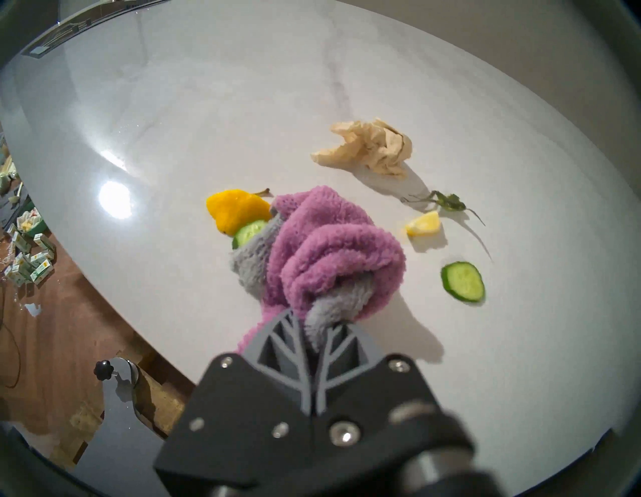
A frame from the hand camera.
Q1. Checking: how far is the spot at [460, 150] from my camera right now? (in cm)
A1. 22.7 cm

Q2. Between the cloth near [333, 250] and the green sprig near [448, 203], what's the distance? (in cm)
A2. 12.7 cm

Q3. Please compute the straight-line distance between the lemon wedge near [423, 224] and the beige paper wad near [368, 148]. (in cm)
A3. 6.6 cm

